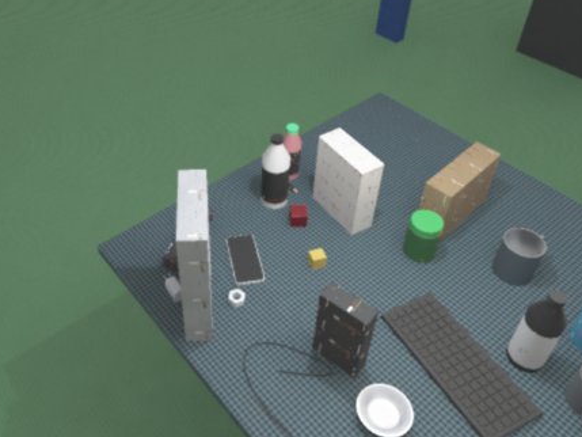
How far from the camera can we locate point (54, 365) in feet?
6.393

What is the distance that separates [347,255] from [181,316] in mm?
420

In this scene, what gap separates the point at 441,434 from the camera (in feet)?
3.916

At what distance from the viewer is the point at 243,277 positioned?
4.560 ft

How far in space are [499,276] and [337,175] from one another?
1.365 feet

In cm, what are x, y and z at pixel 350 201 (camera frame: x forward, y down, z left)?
(145.2, -4.2, -13.6)

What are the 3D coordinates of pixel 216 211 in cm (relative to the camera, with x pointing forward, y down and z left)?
(153.8, -1.9, 19.3)

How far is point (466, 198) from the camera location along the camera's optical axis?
148.9 centimetres

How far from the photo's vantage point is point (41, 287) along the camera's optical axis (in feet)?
7.063

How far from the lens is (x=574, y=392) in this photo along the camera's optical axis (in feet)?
4.042

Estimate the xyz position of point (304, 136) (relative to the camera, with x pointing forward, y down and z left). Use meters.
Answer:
(1.769, -0.241, -0.038)

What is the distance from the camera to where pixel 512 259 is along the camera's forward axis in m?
1.396

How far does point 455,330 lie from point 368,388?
9.45 inches

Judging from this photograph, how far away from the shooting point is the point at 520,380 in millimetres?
1284

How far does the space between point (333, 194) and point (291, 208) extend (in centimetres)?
10.8

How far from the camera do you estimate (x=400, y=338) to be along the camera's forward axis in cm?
131.3

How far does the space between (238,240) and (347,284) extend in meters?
0.274
